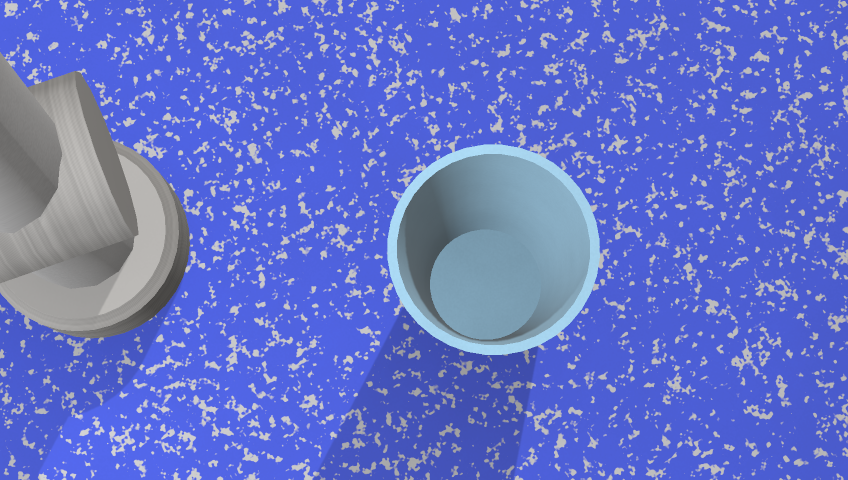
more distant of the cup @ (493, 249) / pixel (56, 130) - the cup @ (493, 249)
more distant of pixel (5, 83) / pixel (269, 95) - pixel (269, 95)
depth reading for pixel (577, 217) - 54.6 centimetres
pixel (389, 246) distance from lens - 53.7 centimetres
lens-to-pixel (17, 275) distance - 50.6 centimetres
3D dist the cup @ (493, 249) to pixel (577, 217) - 8.6 centimetres
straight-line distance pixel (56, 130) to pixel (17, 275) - 4.8 centimetres
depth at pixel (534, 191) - 56.7 centimetres
